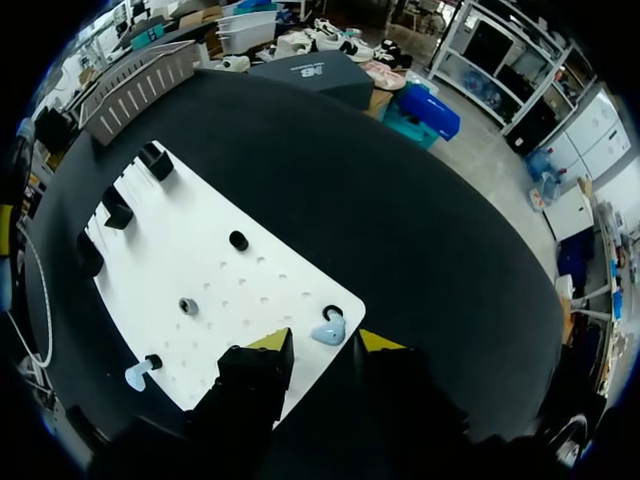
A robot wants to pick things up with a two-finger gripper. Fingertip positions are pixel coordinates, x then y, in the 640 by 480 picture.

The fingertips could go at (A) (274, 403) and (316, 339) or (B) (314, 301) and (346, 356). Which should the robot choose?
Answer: B

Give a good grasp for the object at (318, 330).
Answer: [[304, 299], [351, 360]]

